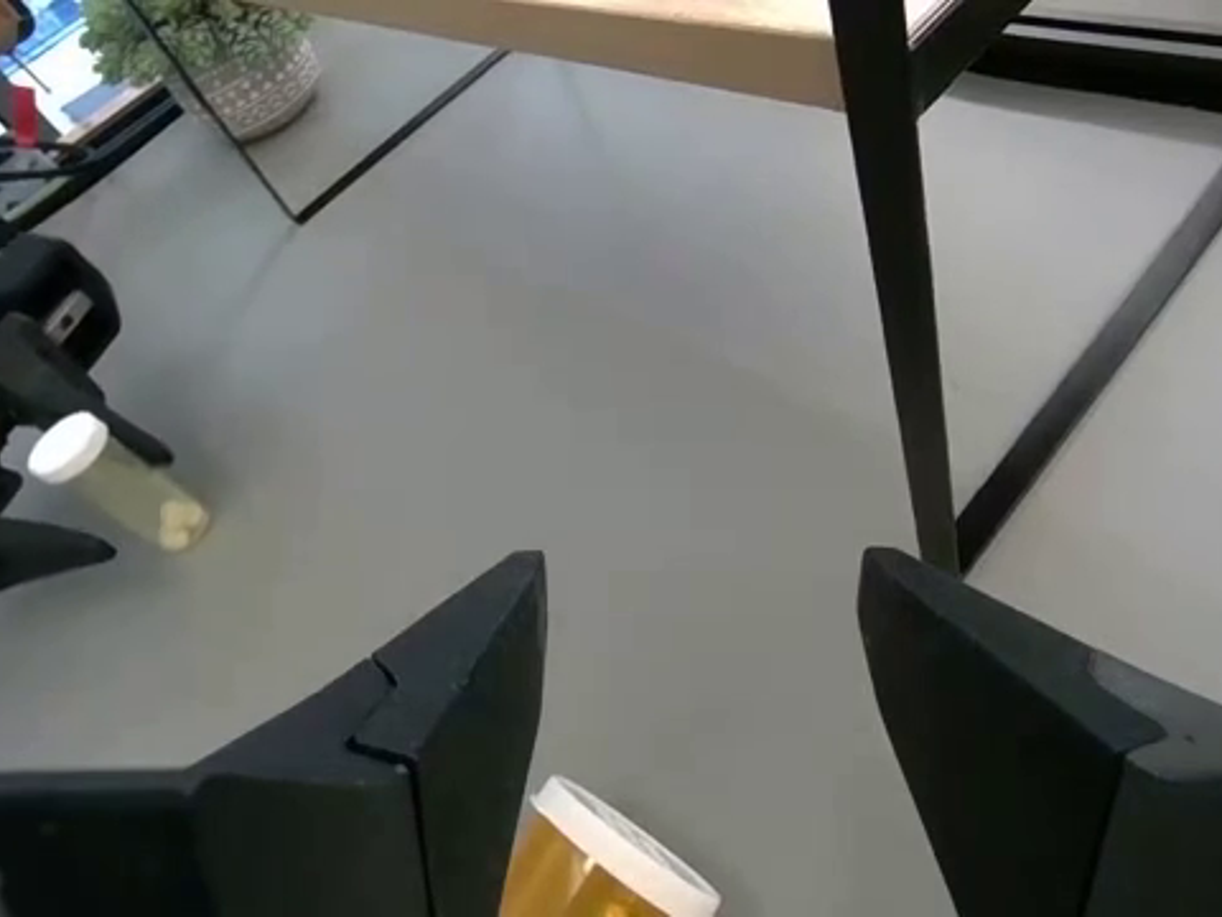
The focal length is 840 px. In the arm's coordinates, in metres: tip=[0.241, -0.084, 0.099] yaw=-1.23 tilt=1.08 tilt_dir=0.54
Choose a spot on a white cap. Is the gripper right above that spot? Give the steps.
White cap: at (70, 447)
Going straight down, the gripper lands at: (859, 831)
Offset right in the image ≈ -0.241 m
Offset up in the image ≈ 0.129 m
Image right, in the arm's axes = (cos(yaw), sin(yaw)) = (cos(-1.23), sin(-1.23)) = (0.334, -0.942)
Image up, in the arm's axes = (-sin(yaw), cos(yaw)) = (0.942, 0.334)
Move = offset right × image right + offset up × image up = -0.241 × (0.334, -0.942) + 0.129 × (0.942, 0.334) = (0.041, 0.270) m
New position = tip + move = (0.241, -0.084) + (0.041, 0.270) = (0.282, 0.186) m
Distance to move = √(0.041² + 0.270²) = 0.273 m
Lined up (within 0.02 m)? 0.273 ≥ 0.02, so no
